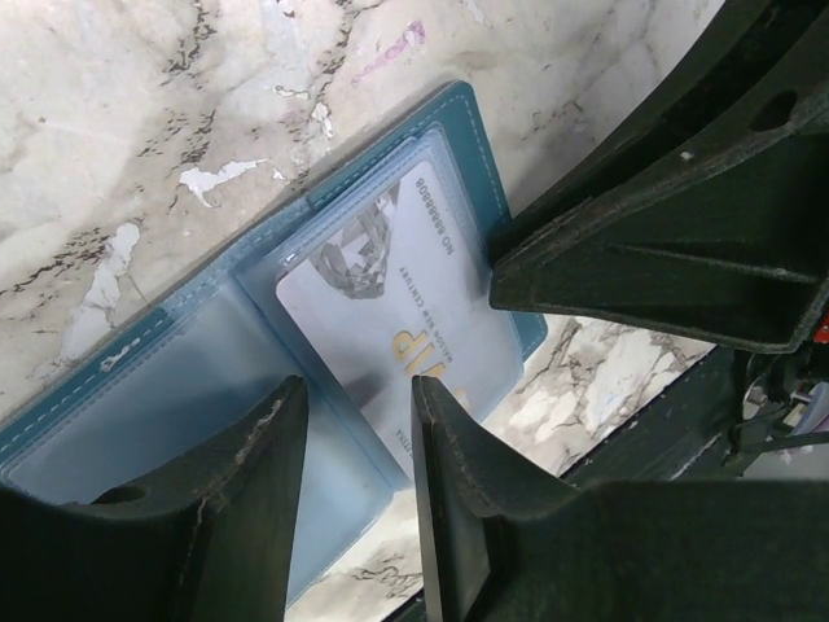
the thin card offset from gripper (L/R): 0.5 cm to the right
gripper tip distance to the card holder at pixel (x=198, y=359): 4.2 cm
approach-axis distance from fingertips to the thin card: 2.0 cm
